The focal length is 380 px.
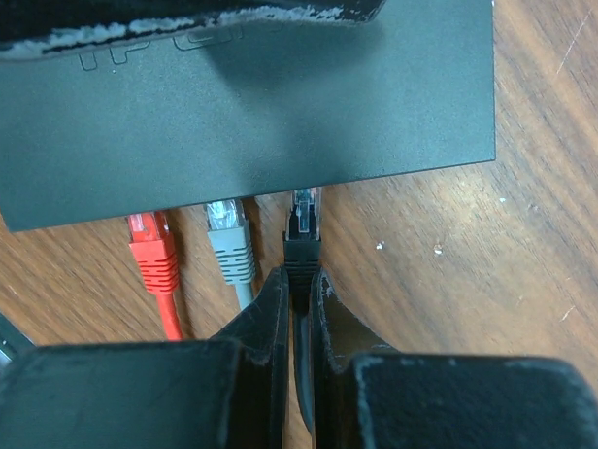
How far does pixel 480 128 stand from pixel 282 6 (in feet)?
0.216

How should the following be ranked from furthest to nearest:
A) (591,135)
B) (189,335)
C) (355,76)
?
1. (189,335)
2. (591,135)
3. (355,76)

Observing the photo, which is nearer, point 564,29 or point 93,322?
point 564,29

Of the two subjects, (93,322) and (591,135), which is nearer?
(591,135)

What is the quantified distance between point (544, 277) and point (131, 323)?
17.0cm

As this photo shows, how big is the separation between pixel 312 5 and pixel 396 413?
0.070 m

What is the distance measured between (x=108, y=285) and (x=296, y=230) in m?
0.088

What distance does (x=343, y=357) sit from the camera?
7.0cm

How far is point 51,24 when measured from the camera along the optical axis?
50 mm

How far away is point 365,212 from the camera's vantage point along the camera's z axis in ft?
0.464

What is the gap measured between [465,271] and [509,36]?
0.082 metres

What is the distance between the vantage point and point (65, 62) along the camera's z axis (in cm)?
11.1

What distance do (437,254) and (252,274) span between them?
0.070 metres

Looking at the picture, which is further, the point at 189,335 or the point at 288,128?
the point at 189,335

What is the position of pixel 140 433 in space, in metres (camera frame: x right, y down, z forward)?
(-0.012, 0.016, 0.029)

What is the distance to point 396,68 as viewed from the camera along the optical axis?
0.340ft

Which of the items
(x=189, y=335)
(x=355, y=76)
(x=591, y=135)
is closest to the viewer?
(x=355, y=76)

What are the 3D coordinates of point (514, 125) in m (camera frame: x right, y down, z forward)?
(0.073, -0.033, 0.127)

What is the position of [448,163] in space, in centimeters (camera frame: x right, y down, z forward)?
(4.3, -1.7, 11.0)

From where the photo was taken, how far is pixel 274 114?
4.36 inches

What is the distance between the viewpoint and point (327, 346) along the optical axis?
0.075 meters

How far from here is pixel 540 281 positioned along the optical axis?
0.470 ft

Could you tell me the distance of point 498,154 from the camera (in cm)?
13.1
